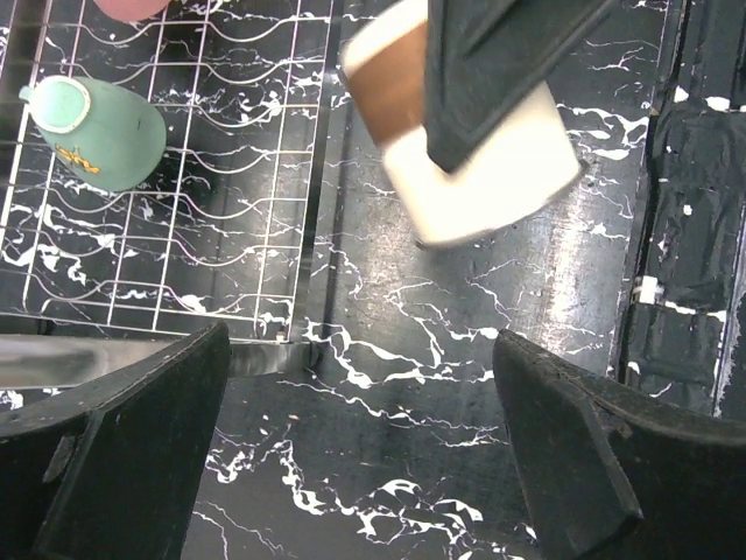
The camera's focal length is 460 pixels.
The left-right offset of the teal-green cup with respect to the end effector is 19 centimeters to the left.
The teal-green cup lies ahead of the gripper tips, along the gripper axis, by 21 centimeters.
